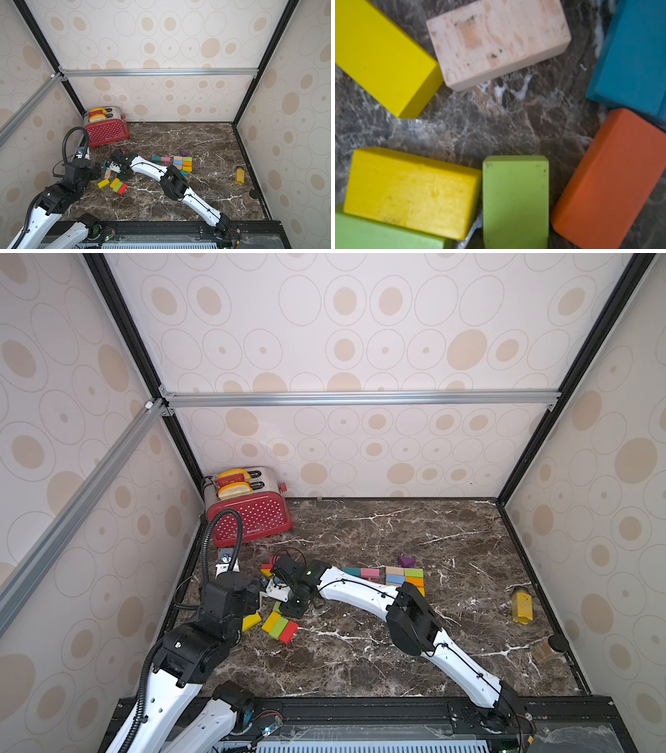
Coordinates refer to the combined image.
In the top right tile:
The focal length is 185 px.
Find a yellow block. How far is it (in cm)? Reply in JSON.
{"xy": [411, 191], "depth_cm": 8.5}
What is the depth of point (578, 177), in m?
0.085
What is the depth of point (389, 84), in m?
0.083
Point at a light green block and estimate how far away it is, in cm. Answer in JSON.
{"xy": [515, 196], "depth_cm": 8.2}
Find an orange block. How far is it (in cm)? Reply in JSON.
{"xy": [614, 184], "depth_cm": 8.1}
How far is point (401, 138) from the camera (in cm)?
9.9
